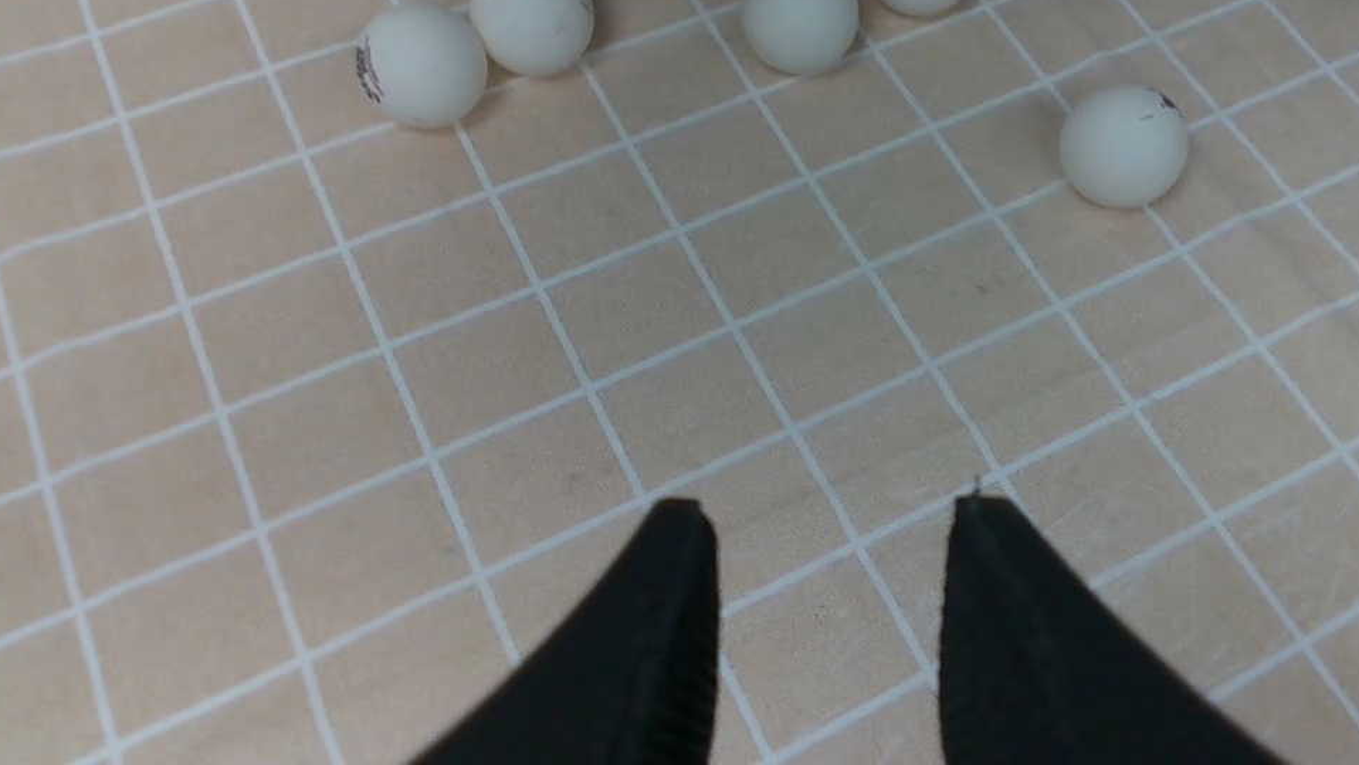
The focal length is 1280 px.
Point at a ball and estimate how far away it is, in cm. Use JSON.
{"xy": [1125, 128], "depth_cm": 39.7}
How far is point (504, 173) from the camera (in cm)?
41.8
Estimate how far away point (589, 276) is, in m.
0.40
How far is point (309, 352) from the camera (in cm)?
38.0
